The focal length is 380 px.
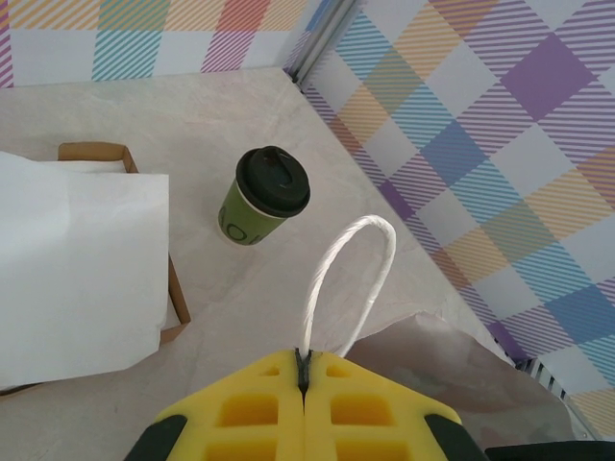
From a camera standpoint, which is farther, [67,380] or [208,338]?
[208,338]

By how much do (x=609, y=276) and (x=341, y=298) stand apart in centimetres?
43.2

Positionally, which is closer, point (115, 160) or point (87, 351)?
point (87, 351)

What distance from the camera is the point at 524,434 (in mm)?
185

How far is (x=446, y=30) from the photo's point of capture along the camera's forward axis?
0.61 metres

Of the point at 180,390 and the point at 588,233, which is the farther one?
the point at 588,233

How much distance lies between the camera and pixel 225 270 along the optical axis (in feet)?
1.50

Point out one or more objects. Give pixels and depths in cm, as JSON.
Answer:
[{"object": "coffee", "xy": [264, 197], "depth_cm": 39.2}, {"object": "box", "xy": [175, 289], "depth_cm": 35.7}]

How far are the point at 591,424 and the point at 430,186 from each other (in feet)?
1.71

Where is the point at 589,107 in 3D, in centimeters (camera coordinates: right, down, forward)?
(40.9, -17.8, 53.2)

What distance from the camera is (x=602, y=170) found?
0.55 m

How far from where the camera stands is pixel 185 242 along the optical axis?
17.69 inches

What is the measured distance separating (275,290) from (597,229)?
19.84 inches

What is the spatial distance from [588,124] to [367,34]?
39.4 centimetres

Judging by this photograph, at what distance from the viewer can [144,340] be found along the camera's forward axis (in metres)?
0.30

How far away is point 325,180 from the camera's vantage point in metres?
0.64

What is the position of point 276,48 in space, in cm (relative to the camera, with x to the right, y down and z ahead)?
(-4.8, -34.1, 69.9)

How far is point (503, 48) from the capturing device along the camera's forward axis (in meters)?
0.57
